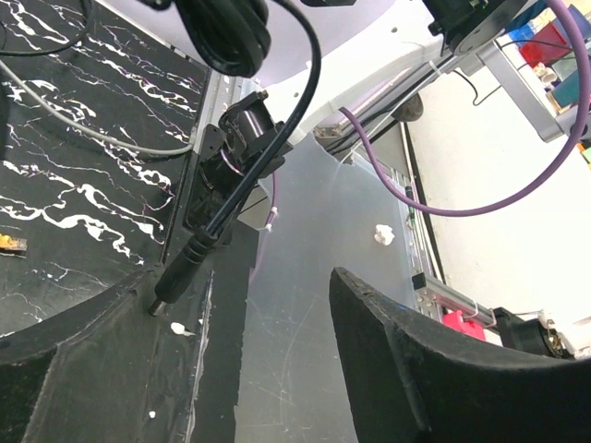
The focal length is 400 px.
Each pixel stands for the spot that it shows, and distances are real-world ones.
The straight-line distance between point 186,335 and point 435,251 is 2612 millimetres.
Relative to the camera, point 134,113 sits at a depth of 528 millimetres.
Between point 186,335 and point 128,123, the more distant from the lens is point 128,123.
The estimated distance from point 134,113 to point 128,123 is 23 millimetres.
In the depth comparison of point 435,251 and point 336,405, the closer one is point 336,405.
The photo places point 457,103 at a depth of 3283 millimetres.
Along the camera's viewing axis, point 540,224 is 2381 millimetres out.
